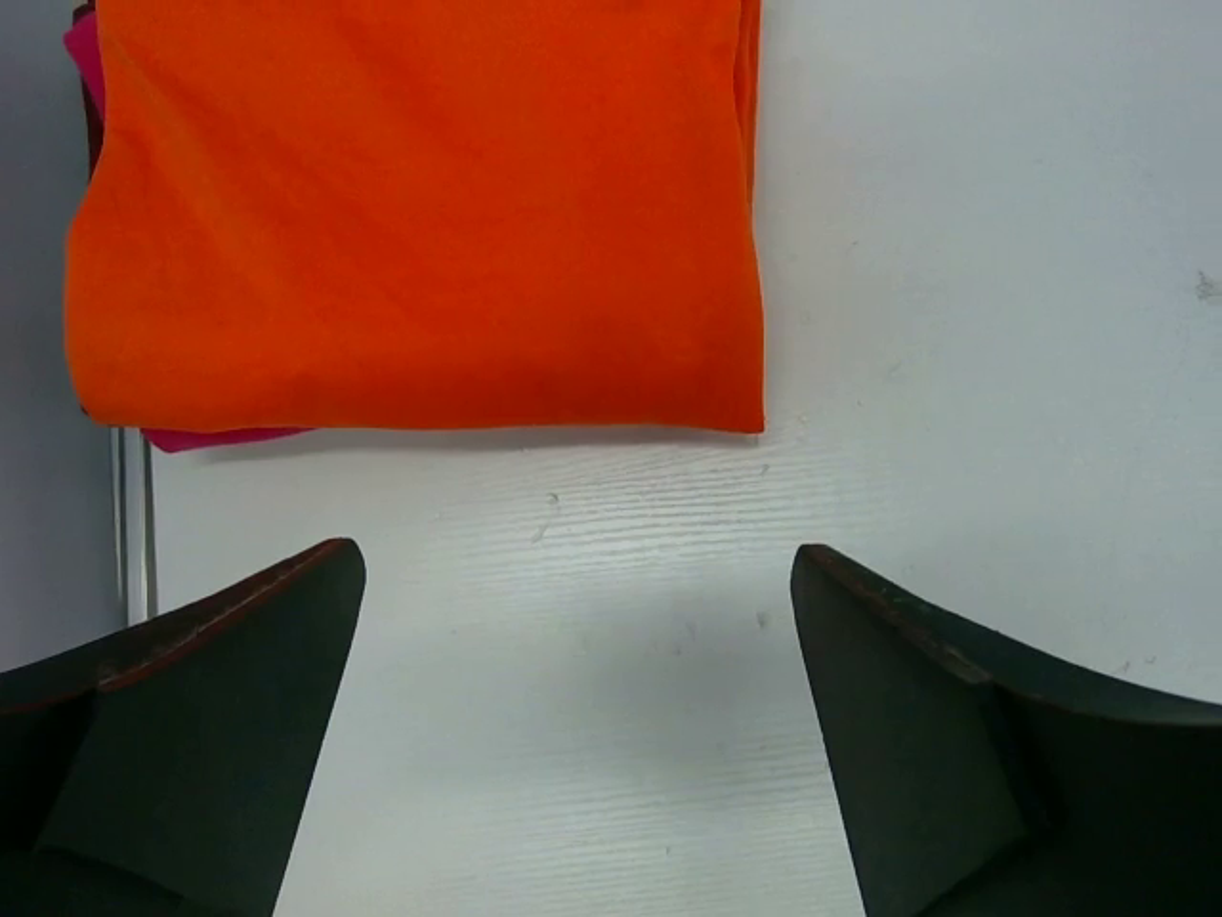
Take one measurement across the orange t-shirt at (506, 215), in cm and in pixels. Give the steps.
Physical size ≈ 26.0 cm
Edges: (79, 215), (749, 215)
Size in the image = 749 - 79 = 670 px
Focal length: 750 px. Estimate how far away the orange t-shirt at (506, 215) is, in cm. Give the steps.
Depth = focal length * physical size / size in the image = 750 * 26.0 / 670 = 29.1 cm
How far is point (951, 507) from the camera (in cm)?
30.7
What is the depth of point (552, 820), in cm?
31.3
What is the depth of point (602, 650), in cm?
31.9
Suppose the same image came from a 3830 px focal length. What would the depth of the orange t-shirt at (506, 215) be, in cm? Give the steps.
Depth = focal length * physical size / size in the image = 3830 * 26.0 / 670 = 148.6 cm
